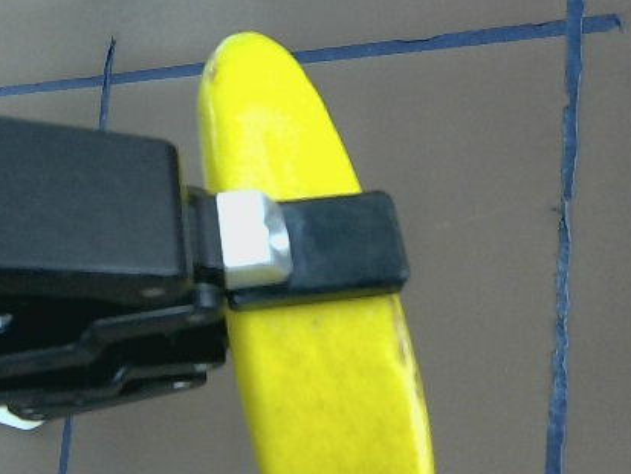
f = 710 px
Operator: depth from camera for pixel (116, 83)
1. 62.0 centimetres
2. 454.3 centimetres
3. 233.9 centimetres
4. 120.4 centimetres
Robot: 1. 62.0 centimetres
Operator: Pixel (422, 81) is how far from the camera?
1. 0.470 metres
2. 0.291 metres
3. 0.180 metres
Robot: 1. 0.470 metres
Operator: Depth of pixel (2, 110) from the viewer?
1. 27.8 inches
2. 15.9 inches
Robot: 1. 27.8 inches
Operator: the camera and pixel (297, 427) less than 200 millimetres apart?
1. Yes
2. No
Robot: 1. Yes
